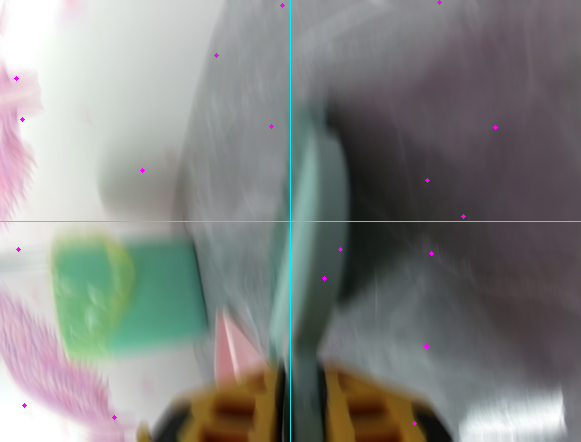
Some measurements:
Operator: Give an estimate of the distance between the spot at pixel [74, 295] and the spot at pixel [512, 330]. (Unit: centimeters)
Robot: 49.7 cm
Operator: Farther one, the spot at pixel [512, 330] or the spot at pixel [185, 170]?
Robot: the spot at pixel [185, 170]
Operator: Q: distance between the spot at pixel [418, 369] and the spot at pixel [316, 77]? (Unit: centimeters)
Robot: 15.4 cm
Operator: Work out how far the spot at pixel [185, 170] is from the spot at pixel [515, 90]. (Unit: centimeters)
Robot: 53.4 cm
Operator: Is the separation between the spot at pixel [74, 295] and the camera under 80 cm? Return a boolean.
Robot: true
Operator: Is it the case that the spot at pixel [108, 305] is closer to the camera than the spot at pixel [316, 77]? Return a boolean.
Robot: false
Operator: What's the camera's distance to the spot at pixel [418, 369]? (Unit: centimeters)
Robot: 11.0 cm
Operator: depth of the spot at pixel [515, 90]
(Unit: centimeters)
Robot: 6.6 cm
